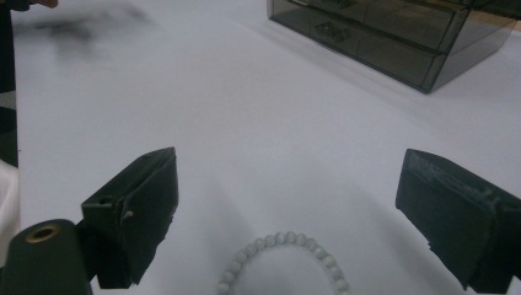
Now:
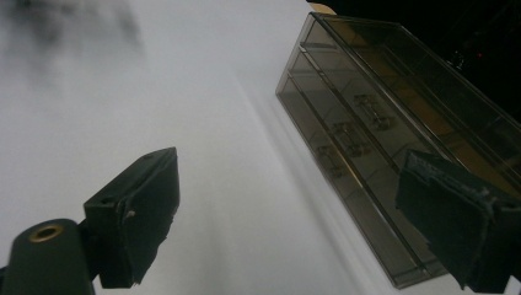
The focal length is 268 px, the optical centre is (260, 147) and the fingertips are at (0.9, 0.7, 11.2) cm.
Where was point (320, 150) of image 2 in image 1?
[319, 27]
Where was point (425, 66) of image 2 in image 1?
out of view
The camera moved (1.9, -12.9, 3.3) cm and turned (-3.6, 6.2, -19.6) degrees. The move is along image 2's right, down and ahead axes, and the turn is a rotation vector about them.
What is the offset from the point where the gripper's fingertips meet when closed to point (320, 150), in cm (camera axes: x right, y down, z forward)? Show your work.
In image 1: (319, 27)
Lens distortion: small
Corrected for the turn = (319, 27) rotated by (3.6, -6.2, 19.6) degrees = (330, 32)
Shift in y = 32 - 150 = -118 px
Pixels from centre = 32 - 147 = -115 px
Depth = (focal length * move down - pixels from centre * move ahead) / shift = (268 * (-12.9) - (-115) * 3.3) / (-118) = (-3457.2 - (-379.5)) / (-118) = -3077.7 / (-118) = 26.1 cm
Right of the camera = (x - centre x) * depth / focal length = (320 - 260) * 26.1 / 268 = 5.8 cm
Down from the camera = (y - centre y) * depth / focal length = (150 - 147) * 26.1 / 268 = 0.3 cm
Offset = (right, down, depth) - fingertips = (5.8, 0.3, 26.1) - (0.9, 0.7, 11.2) = (4.9, -0.4, 14.9) cm
Between the fingers? no
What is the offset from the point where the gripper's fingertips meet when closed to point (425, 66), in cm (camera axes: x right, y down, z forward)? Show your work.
In image 1: out of view, so can't triangulate
Depth: about 28.6 cm
Right of the camera: about 17.9 cm
Down from the camera: about -8.7 cm
Offset = (right, down, depth) - fingertips = (17.9, -8.7, 28.6) - (0.9, 0.7, 11.2) = (17.0, -9.4, 17.4) cm
Between the fingers? no
